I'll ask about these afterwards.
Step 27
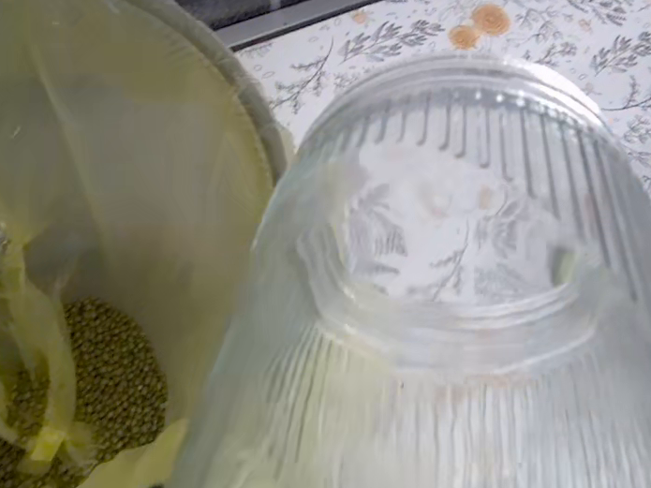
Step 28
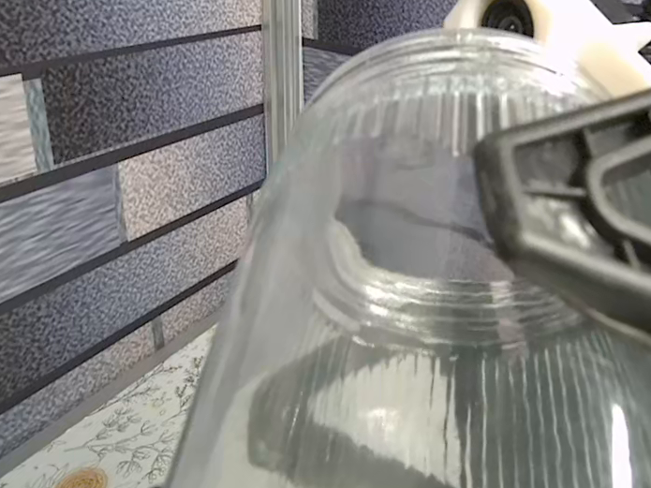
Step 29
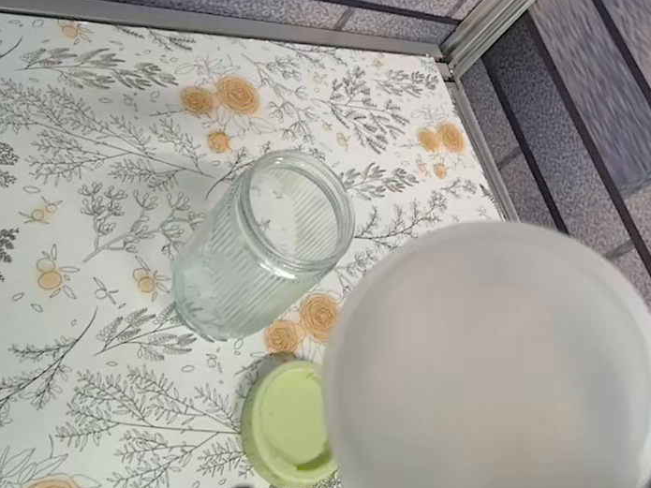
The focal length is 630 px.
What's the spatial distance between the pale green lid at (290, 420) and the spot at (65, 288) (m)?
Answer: 0.171 meters
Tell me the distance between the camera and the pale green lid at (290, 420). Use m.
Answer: 0.480 meters
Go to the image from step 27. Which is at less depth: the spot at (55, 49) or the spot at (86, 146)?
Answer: the spot at (55, 49)
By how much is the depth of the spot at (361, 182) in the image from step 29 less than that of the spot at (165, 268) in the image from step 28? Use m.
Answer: 0.129 meters
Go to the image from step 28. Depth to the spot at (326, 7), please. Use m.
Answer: 0.727 meters
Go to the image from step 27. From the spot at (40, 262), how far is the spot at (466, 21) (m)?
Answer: 0.427 meters
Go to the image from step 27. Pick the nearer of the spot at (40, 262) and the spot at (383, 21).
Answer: the spot at (40, 262)
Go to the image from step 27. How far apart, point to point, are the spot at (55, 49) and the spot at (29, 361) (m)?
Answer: 0.194 meters
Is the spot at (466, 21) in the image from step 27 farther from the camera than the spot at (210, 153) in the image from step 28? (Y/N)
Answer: N
